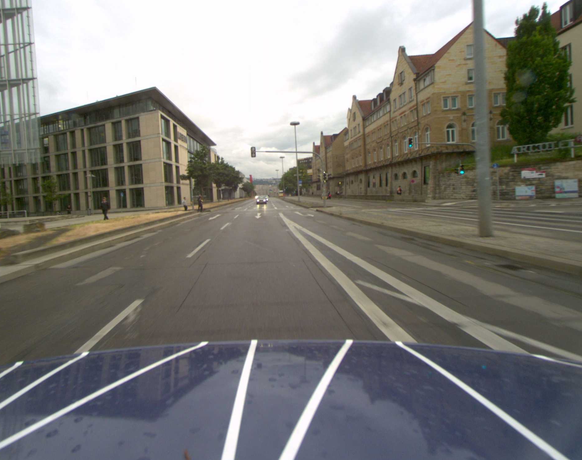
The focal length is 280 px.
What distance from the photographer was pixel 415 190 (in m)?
40.3

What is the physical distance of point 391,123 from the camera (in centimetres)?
4592

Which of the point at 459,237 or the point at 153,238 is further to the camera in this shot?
the point at 153,238

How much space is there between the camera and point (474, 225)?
12894mm

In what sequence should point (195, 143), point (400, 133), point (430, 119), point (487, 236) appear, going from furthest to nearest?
1. point (195, 143)
2. point (400, 133)
3. point (430, 119)
4. point (487, 236)

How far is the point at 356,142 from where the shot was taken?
62358mm

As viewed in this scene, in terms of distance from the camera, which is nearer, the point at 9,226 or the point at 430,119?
the point at 9,226

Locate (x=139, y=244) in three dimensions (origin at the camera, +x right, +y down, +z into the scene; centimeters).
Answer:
(-561, 54, 978)

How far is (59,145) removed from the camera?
148ft

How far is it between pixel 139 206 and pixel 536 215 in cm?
4462

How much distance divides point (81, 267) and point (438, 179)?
36.9 m

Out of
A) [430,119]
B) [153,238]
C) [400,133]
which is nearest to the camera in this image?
[153,238]

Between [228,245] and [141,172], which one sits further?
[141,172]

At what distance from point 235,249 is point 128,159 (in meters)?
41.6

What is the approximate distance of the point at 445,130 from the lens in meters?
34.7

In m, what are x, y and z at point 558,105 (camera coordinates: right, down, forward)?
(22.82, -10.92, 26.57)

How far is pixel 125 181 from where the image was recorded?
42799 mm

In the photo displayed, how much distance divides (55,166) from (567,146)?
6795 cm

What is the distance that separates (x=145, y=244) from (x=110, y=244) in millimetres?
1183

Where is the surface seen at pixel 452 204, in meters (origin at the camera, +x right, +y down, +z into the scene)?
(14.03, -2.42, 27.06)

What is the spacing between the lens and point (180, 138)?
156ft

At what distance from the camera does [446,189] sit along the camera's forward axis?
34.3m

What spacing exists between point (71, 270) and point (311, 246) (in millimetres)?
6444
